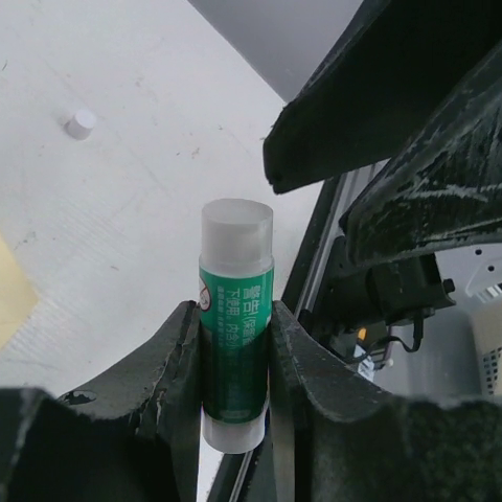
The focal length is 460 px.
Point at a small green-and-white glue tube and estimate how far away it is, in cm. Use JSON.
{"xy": [236, 323], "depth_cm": 11.7}
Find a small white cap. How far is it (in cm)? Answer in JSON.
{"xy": [80, 123], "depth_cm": 39.7}
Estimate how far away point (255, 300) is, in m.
0.116
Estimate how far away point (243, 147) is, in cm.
55.5
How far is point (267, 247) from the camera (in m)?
0.114
